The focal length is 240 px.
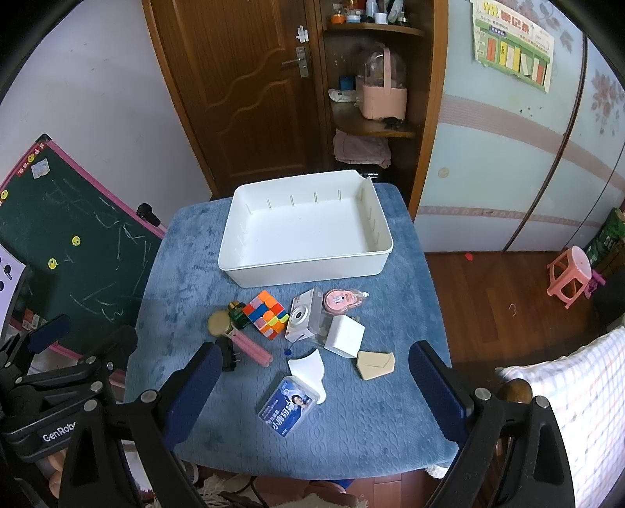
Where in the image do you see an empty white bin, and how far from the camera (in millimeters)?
(309,272), 429 millimeters

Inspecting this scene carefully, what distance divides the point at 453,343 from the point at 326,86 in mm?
1453

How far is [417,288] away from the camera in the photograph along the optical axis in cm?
43.5

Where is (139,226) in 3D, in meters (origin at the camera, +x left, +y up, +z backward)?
(0.587, 0.165, -0.629)

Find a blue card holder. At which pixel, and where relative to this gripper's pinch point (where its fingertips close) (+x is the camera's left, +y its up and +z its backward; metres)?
[287, 405], offset (0.042, -0.150, -0.181)

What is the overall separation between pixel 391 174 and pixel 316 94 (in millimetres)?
610

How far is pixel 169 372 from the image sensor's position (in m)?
0.39

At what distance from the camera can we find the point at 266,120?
3.861 feet

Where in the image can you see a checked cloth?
(570, 414)

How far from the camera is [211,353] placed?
10.0 centimetres

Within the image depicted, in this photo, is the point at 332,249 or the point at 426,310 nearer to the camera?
the point at 426,310

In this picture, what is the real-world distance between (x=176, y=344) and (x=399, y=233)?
20.84 inches

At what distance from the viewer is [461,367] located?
3.012ft

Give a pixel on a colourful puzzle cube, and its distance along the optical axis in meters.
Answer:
(265, 313), 0.382 meters

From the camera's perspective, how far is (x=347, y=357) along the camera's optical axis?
382mm

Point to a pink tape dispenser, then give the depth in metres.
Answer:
(344, 300), 0.421 metres

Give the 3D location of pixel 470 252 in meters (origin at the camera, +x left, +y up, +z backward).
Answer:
(-0.936, 0.143, -1.247)

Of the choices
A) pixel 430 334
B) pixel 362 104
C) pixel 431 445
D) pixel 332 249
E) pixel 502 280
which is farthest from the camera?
pixel 502 280

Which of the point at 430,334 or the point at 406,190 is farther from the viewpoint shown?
the point at 406,190

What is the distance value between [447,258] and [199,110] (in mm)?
1712

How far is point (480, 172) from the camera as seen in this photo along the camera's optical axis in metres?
0.77

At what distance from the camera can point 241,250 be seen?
51.1cm

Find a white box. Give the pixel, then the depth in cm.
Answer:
[345, 335], 36.1 cm
